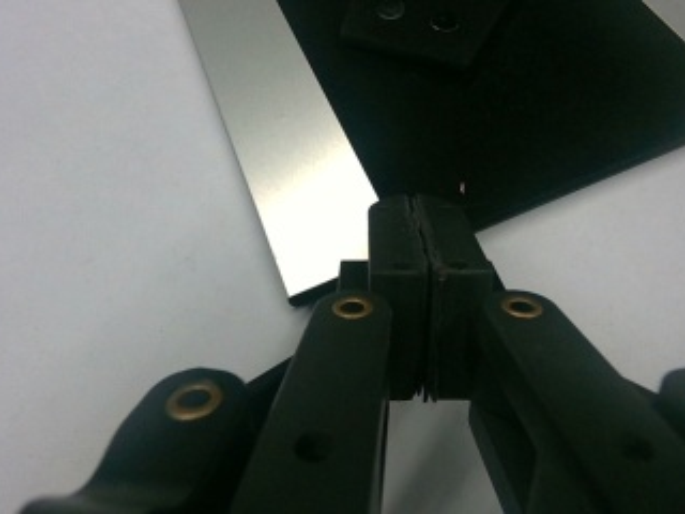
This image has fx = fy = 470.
point (80, 20) observed depth (mm) = 164
distance from point (444, 371) to point (155, 116) (mm) = 114
point (155, 116) vs point (600, 279) nearer = point (600, 279)
camera-to-point (444, 371) distance (mm) = 79
point (600, 279) distance from point (279, 116) (mm) = 95
camera range to point (461, 161) (mm) = 113
